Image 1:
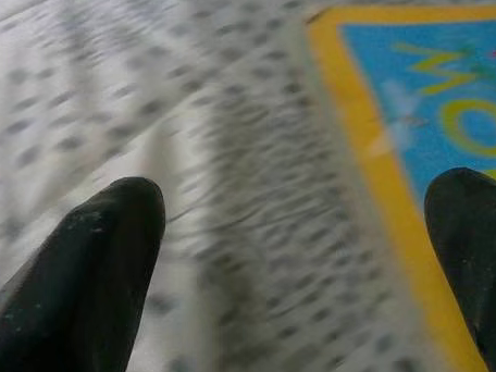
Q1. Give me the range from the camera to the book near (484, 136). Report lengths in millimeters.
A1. About 153 mm

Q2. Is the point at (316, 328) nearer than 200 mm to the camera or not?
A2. Yes

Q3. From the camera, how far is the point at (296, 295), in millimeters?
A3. About 124 mm

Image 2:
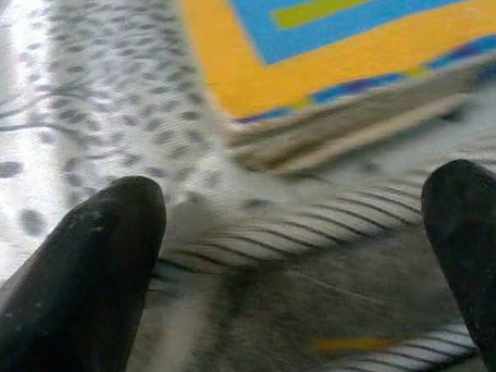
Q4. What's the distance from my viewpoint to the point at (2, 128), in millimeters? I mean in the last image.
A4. About 125 mm

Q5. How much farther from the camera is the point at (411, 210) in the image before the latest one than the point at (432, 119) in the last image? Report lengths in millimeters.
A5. 29 mm

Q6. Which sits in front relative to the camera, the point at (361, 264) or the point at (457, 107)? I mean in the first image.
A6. The point at (361, 264)

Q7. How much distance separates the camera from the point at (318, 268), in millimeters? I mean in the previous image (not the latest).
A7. About 128 mm

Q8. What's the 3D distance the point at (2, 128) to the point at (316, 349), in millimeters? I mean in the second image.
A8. About 105 mm

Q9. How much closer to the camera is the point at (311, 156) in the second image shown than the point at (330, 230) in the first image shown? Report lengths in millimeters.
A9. 28 mm

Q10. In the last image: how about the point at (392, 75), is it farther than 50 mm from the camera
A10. Yes

